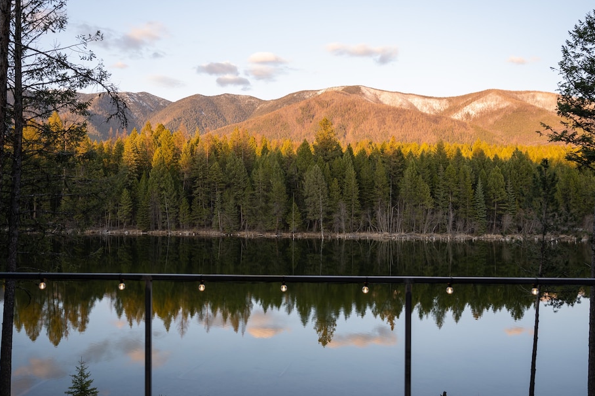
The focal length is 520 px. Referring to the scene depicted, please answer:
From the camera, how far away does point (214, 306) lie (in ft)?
79.5

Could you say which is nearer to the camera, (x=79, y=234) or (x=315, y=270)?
(x=79, y=234)

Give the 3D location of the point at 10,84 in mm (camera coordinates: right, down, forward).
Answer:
(-5220, -2058, 9336)

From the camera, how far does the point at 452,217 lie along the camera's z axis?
57.6 m

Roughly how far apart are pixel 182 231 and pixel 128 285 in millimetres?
35833

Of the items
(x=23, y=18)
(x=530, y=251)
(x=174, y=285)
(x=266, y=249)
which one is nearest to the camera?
(x=23, y=18)

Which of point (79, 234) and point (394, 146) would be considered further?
point (394, 146)

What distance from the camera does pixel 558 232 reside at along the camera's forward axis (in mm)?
17870

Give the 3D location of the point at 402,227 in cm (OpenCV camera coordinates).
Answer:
(1193, 338, 5895)

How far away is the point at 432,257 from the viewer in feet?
130

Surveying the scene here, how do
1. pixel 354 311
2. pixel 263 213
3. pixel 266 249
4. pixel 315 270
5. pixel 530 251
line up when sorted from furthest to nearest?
pixel 263 213, pixel 266 249, pixel 315 270, pixel 354 311, pixel 530 251

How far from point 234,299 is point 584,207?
46.7 meters

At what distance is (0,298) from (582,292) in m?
25.2

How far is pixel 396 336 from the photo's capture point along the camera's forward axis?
19.0m

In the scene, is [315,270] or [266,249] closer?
[315,270]

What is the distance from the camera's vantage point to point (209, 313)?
22706 mm

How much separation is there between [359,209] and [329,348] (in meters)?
41.3

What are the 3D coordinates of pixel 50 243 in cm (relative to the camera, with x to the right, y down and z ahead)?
(-580, 106, 1206)

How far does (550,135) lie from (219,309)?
50.8ft

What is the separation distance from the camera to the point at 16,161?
30.7ft

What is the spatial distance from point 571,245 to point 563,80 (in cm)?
889

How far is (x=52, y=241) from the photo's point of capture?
42.0ft

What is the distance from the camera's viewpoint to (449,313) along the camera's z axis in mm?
22195
